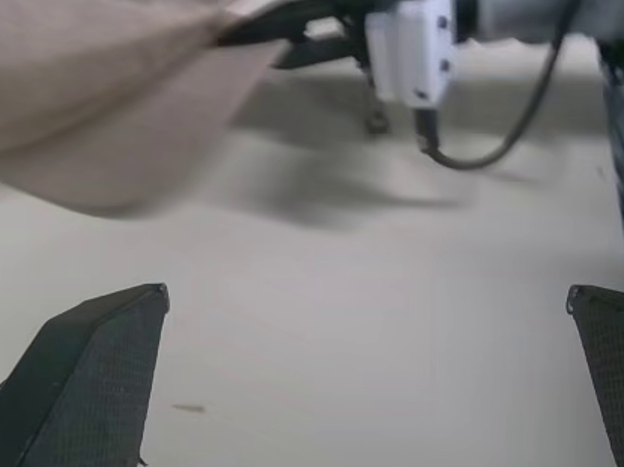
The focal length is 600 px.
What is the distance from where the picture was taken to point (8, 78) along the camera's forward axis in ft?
0.864

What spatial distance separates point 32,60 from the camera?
264 millimetres

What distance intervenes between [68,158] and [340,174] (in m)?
0.141

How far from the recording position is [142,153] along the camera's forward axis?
0.301m

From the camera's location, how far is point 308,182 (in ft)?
1.047

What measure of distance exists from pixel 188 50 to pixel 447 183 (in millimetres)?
153

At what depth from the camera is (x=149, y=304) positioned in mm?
92

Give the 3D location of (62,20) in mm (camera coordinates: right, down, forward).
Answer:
(-113, -97, 271)

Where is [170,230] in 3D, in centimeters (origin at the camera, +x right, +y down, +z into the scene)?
(-6.9, -0.1, 29.2)

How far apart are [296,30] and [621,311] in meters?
0.252

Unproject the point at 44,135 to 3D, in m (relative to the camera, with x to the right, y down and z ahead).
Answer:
(-0.133, -0.048, 0.295)

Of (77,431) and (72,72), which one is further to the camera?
(72,72)

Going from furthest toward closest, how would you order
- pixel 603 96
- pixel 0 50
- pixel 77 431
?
pixel 603 96 → pixel 0 50 → pixel 77 431

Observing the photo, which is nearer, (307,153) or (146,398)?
(146,398)

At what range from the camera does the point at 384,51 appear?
10.92 inches

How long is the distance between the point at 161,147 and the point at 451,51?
0.148 meters

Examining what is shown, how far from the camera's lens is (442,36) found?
26.9cm

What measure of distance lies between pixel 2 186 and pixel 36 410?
0.901 ft

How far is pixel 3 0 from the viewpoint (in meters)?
0.269

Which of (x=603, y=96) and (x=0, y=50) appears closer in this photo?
(x=0, y=50)

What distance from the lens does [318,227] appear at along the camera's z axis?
30.1cm

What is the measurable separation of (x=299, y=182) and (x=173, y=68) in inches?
3.40

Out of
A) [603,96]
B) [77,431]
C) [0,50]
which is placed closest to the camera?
[77,431]
